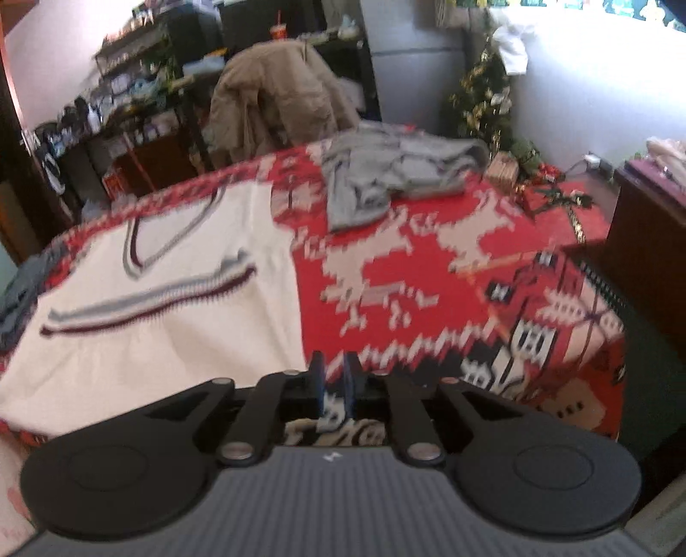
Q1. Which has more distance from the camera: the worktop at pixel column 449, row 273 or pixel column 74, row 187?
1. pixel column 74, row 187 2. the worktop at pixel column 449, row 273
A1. 1. pixel column 74, row 187

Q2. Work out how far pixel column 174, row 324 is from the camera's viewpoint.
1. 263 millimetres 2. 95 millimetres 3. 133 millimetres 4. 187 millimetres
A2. 1. 263 millimetres

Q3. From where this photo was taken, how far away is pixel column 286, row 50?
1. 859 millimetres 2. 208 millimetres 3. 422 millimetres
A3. 1. 859 millimetres

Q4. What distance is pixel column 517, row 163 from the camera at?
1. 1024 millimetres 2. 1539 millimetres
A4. 1. 1024 millimetres

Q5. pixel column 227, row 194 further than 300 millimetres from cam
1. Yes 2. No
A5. 1. Yes

